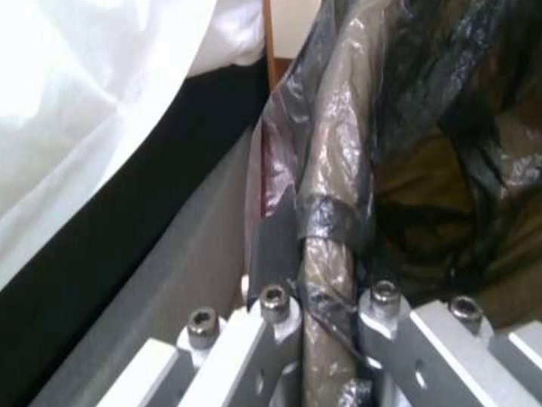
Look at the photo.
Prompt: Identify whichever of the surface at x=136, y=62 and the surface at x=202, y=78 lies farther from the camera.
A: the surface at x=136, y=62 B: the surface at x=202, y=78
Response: B: the surface at x=202, y=78

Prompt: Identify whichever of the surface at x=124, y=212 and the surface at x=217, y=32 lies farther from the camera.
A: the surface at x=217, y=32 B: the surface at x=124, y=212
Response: A: the surface at x=217, y=32

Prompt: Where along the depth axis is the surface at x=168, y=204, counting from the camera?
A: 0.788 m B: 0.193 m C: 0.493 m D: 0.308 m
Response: C: 0.493 m

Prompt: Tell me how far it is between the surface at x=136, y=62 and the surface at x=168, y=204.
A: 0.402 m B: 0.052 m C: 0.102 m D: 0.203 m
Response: D: 0.203 m

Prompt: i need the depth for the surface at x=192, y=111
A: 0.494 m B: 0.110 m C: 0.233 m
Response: A: 0.494 m

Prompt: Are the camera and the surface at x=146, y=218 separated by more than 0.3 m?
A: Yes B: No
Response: A: Yes

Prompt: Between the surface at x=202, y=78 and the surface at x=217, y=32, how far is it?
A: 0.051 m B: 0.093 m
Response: A: 0.051 m

